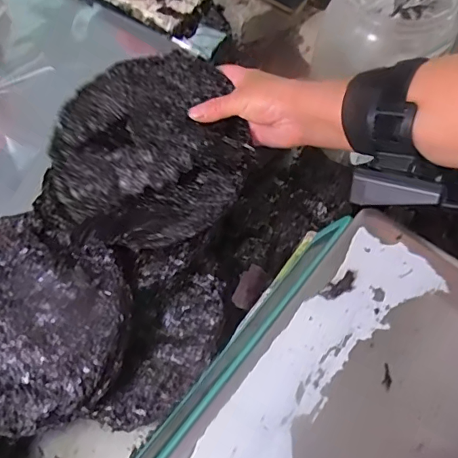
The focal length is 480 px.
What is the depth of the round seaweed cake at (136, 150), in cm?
47.0
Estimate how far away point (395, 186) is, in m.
0.365
